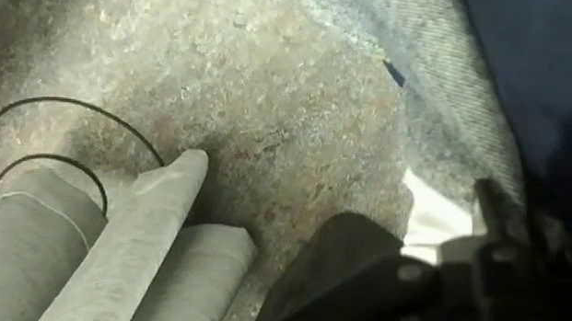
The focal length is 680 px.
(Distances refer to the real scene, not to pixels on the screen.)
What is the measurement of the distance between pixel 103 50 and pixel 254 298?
0.571 metres

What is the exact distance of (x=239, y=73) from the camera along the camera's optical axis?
4.031 feet

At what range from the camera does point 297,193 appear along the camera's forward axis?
1.308 metres

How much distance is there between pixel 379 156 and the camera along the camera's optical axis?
1.250 m

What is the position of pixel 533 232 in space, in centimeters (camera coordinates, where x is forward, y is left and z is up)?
(13.7, -5.2, -1.5)

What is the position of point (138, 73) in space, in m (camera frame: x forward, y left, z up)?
(1.259, 0.260, 0.158)

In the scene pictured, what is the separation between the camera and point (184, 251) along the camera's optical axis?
3.720 ft

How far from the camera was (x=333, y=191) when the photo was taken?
1295mm

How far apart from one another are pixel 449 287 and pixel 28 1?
1.249 m

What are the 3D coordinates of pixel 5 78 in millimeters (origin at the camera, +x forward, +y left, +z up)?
(1304, 501, 150)

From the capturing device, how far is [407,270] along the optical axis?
0.389 feet

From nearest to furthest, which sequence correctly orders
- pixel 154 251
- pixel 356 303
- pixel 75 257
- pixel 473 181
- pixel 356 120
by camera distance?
pixel 356 303 → pixel 473 181 → pixel 154 251 → pixel 75 257 → pixel 356 120

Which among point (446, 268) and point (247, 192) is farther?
point (247, 192)

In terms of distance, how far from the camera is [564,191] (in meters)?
0.171

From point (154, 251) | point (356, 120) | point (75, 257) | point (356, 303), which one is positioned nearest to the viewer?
point (356, 303)

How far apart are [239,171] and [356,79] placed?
288 mm

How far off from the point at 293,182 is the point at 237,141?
5.17 inches

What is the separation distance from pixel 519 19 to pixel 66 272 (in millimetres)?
1022

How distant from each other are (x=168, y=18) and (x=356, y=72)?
1.118ft

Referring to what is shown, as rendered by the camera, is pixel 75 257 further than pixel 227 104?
No

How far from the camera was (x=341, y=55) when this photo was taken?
1.185m

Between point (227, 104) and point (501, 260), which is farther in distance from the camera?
point (227, 104)

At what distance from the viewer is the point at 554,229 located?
0.134 metres
